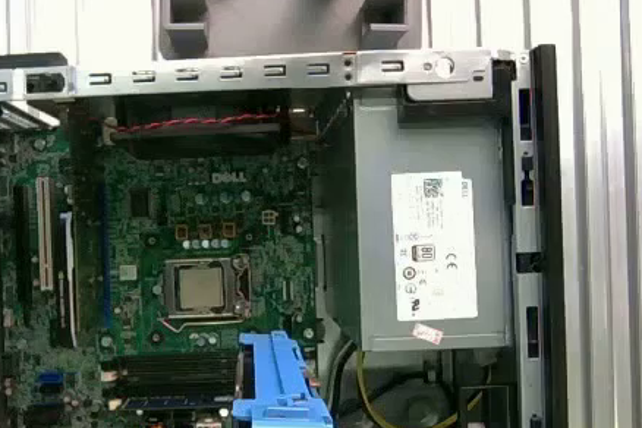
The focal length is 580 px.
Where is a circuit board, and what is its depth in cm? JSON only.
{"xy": [135, 260], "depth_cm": 44.9}
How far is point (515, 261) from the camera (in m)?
0.299
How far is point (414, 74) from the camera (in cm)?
29.3
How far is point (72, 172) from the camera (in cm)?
38.7
